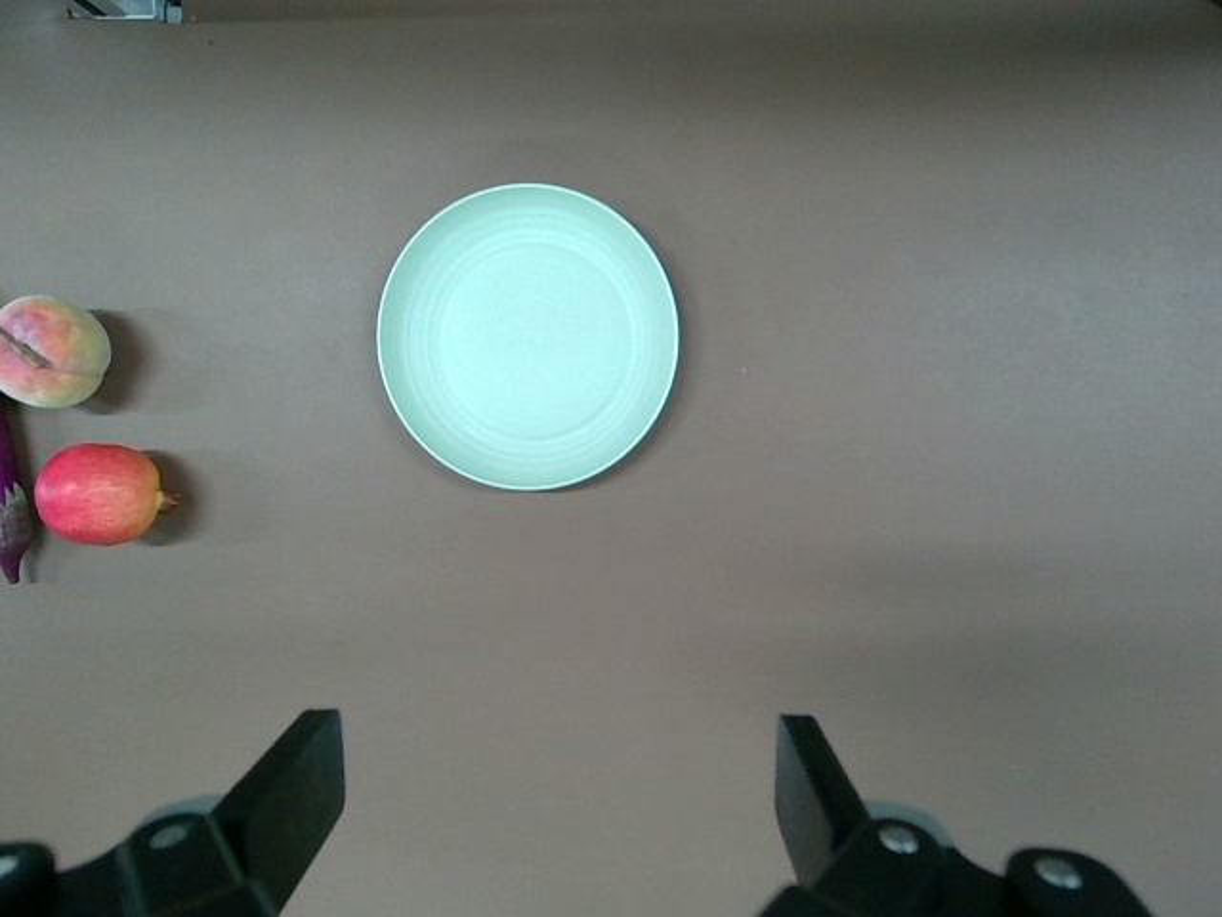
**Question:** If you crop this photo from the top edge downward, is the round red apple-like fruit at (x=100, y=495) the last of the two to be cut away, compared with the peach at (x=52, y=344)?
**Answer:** yes

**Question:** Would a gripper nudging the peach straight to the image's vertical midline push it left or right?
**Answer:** right

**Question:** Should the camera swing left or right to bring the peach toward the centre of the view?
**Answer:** left

